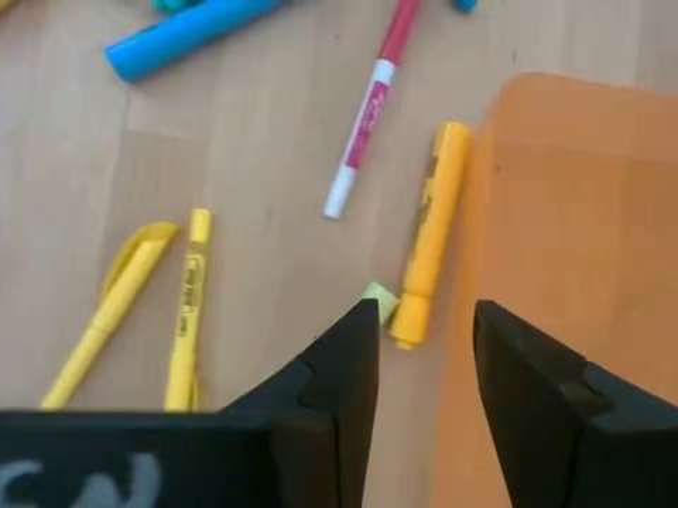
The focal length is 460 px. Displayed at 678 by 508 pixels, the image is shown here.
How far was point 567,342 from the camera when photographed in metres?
0.248

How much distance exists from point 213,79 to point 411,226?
0.133 m

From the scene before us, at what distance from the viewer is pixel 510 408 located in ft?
0.260

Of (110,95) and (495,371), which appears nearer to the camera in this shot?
(495,371)

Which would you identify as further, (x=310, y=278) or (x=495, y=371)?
(x=310, y=278)

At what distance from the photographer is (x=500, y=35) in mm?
255

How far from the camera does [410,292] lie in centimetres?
23.7

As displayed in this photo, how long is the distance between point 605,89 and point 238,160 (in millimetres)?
214

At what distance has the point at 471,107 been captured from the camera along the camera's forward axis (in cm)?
25.4

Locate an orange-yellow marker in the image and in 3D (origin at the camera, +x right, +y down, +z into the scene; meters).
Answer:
[430,233], at (0.048, -0.011, 0.237)

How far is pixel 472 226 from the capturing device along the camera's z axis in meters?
0.251

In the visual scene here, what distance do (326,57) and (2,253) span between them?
198mm

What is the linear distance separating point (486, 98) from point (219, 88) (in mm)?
148

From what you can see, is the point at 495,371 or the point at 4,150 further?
the point at 4,150

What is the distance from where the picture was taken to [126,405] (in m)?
0.250

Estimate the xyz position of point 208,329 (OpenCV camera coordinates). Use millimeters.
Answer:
(-68, 40, 251)

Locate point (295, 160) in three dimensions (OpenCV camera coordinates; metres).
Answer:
(-0.023, -0.051, 0.254)

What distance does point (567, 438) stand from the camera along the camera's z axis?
0.202ft
